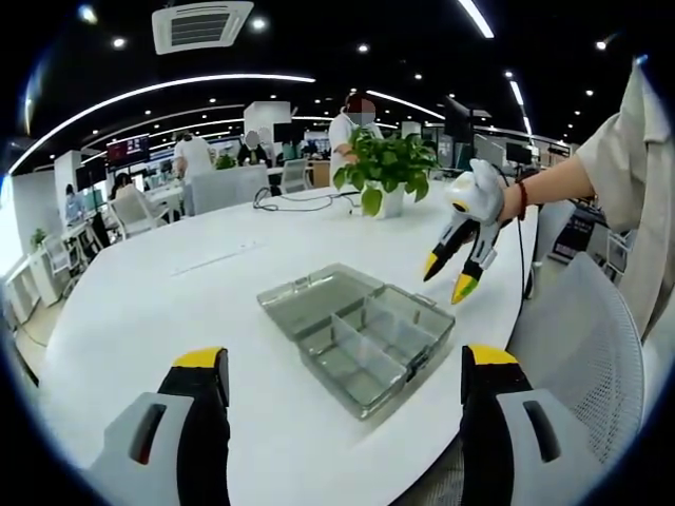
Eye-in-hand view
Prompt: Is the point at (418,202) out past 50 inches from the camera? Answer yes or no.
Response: no

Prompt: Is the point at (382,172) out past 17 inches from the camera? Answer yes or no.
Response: yes

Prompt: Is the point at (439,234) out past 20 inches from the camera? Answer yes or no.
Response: yes

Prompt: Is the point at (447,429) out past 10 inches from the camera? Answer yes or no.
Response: no

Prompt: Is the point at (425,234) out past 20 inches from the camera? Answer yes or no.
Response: yes

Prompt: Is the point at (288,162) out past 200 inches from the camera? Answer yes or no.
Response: no

